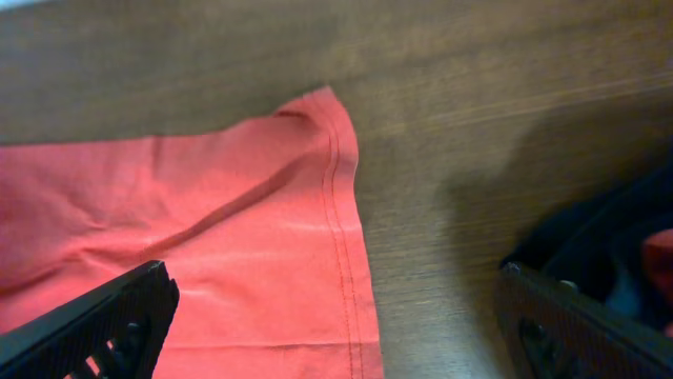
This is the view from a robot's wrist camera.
- How much distance lies between the spot at 314,32 and the spot at 561,76, point to point? (in m)
- 0.163 m
- in the picture how much farther away the spot at 141,90 is than the spot at 550,219
(in m)
- 0.034 m
- Tell me how far into the scene the spot at 561,76 sits, measured from the camera. (in m)
- 0.215 m
- The spot at 552,20 is how far from the camera? (in m)
- 0.219 m
- Please report the distance between the lens and the spot at 314,32. (in m)
- 0.233 m
- How far apart, point to point, are the spot at 257,200 and the spot at 550,219? (in m)
- 0.185 m
- So how far away from us is the spot at 257,200 in this picture? (in m)
- 0.226 m
- i need the depth for the spot at 439,148
(in m)
- 0.218 m
